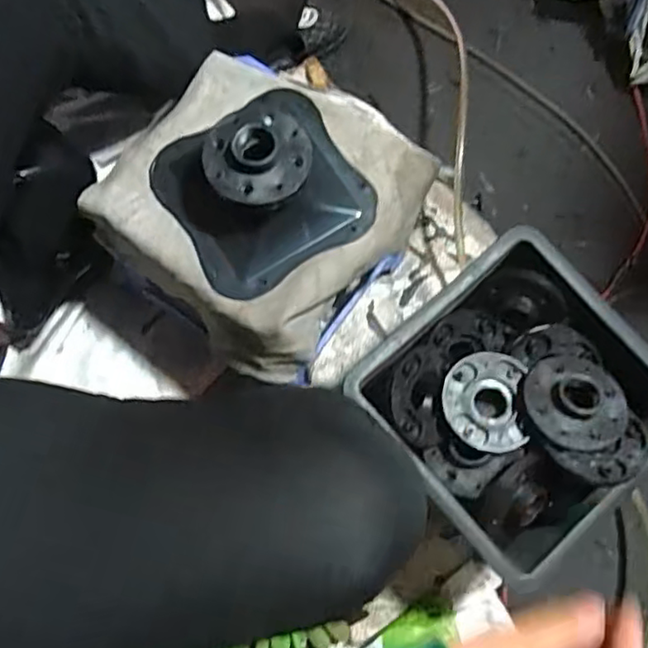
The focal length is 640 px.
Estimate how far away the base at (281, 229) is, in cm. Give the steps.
Edge pixels: (209, 284), (371, 186)
True size ≈ 17.8 cm
Apparent size = √((371 − 209)² + (284 − 186)²) = 189 px
Depth = focal length × true size ÷ apparent size = 640 × 17.8 ÷ 189 = 60.3 cm
